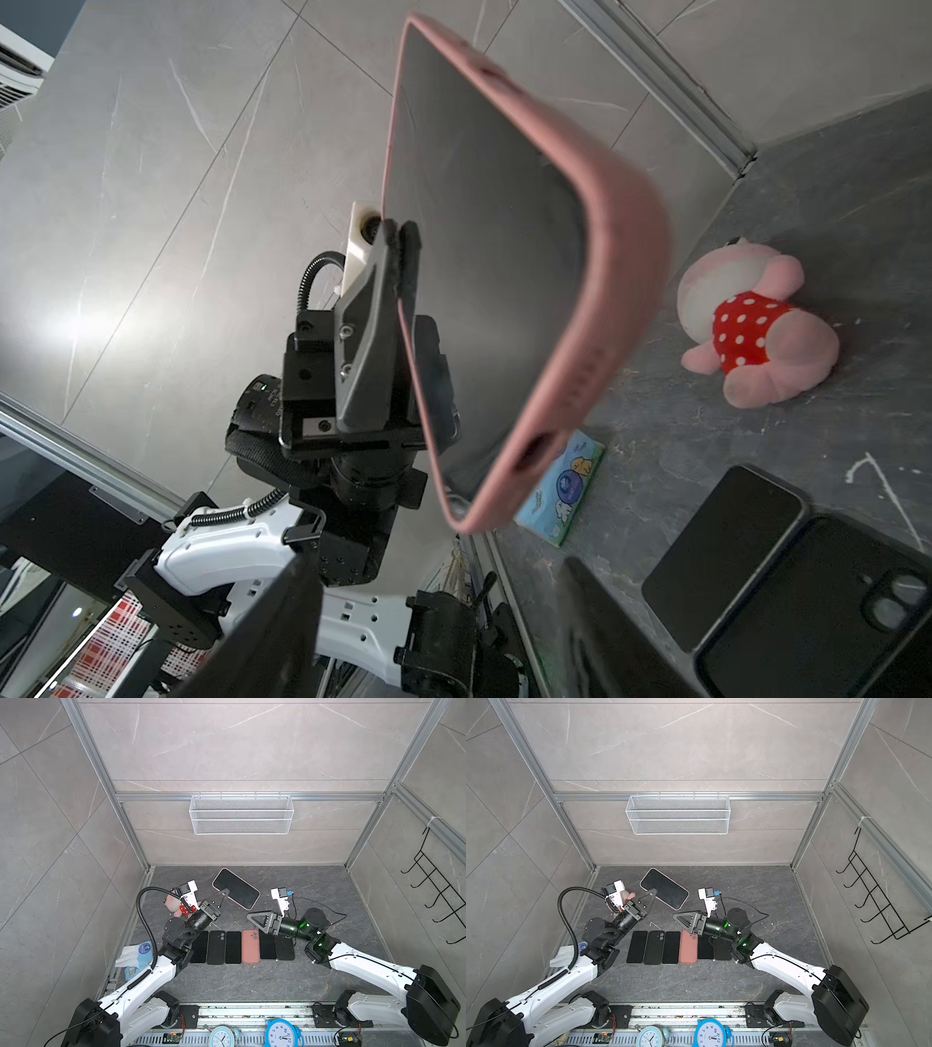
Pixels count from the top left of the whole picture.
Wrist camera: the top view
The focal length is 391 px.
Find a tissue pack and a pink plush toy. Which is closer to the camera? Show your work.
Tissue pack: at (564, 490), depth ≈ 50.2 cm
Pink plush toy: at (755, 329), depth ≈ 34.8 cm
Depths: 34.8 < 50.2
Closer: pink plush toy
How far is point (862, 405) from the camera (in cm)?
30.7
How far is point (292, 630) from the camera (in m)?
0.079
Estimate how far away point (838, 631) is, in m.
0.248
